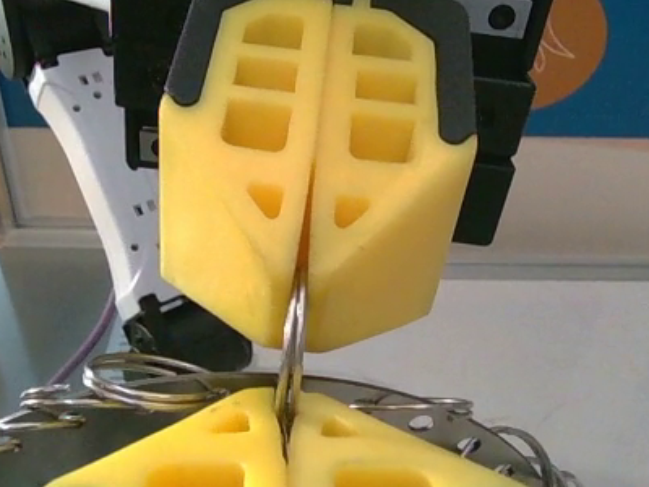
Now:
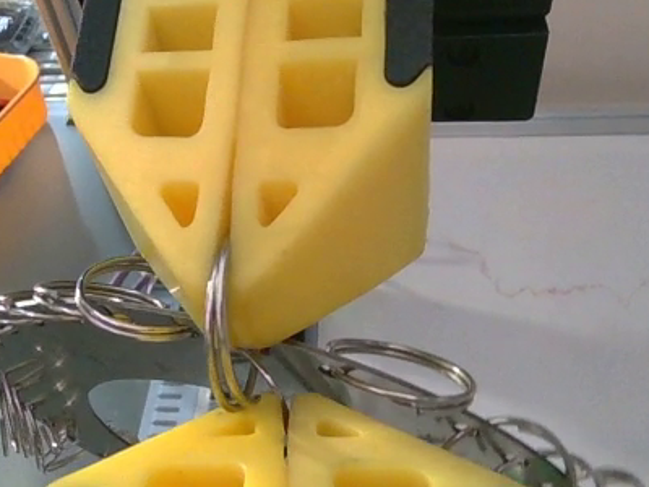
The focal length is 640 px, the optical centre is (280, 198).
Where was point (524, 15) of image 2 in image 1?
moved
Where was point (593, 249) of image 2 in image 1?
[498, 383]
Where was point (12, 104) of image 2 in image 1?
out of view
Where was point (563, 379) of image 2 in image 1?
out of view
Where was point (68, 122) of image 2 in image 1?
out of view
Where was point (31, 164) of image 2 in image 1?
out of view
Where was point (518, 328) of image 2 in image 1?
hidden
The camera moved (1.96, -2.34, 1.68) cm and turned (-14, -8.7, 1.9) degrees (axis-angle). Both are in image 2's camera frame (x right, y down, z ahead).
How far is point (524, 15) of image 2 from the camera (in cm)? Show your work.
Same point in image 1: it moved, so can't triangulate
Estimated depth ≈ 12.9 cm
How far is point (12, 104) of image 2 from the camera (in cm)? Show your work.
Same point in image 1: out of view, so can't triangulate
Estimated depth ≈ 66.8 cm
